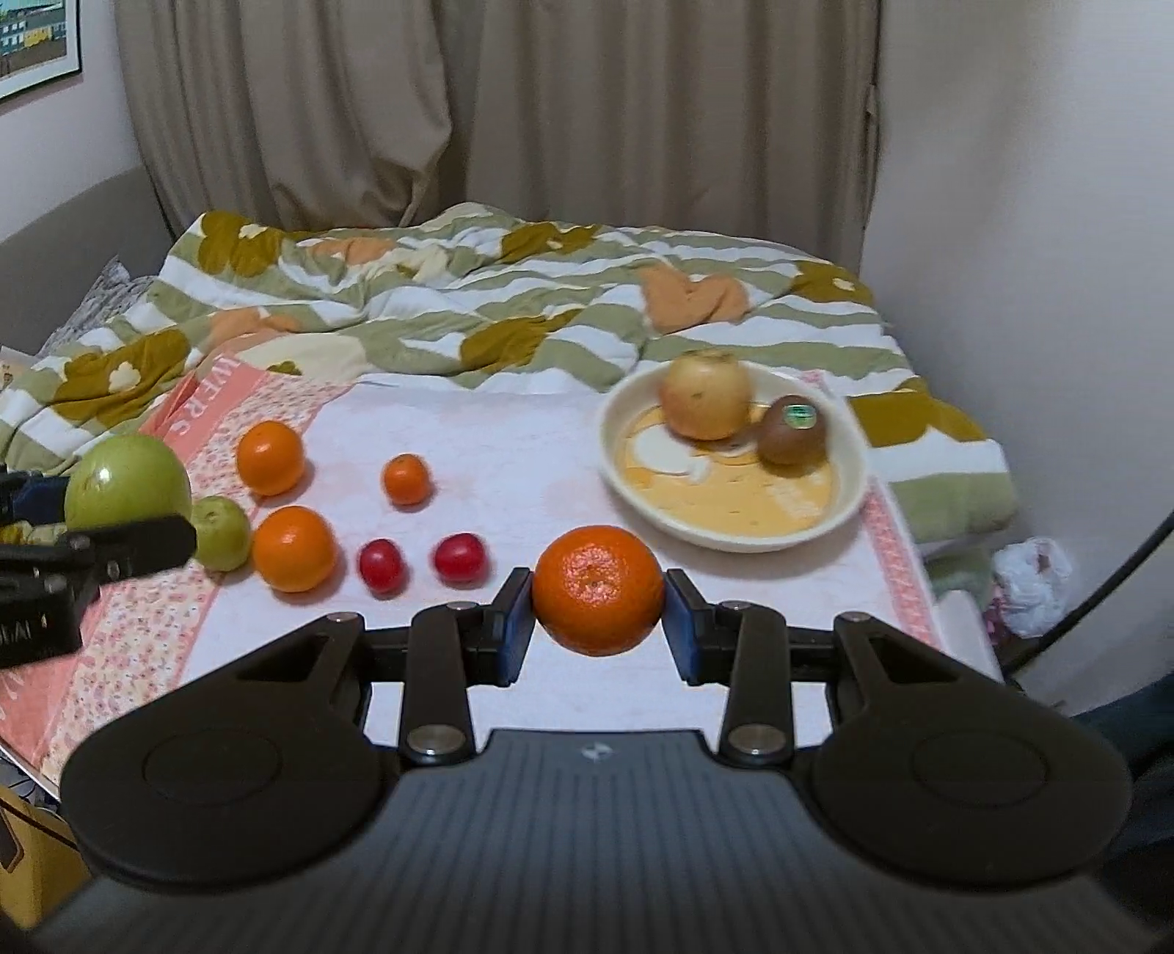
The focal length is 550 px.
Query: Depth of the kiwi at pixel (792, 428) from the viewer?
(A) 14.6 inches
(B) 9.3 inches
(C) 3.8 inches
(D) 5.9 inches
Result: (A) 14.6 inches
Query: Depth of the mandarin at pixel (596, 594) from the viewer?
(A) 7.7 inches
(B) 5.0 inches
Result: (B) 5.0 inches
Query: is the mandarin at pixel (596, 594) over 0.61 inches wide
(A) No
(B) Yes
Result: (B) Yes
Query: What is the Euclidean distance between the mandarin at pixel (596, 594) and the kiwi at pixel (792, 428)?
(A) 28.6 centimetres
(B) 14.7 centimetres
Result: (A) 28.6 centimetres
